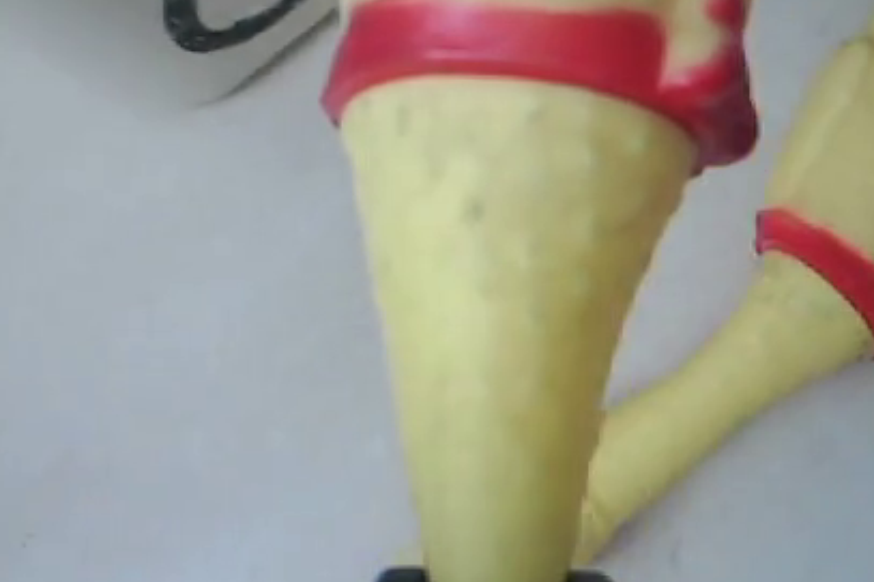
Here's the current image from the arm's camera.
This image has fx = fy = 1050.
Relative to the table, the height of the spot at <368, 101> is 23.1 cm.
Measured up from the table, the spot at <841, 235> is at 5.6 cm.
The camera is 32.5 cm above the table.
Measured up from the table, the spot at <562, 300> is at 22.7 cm.
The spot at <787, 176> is 4.7 cm above the table.
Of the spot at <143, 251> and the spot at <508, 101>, the spot at <508, 101> is higher.
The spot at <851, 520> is 0.0 cm above the table.
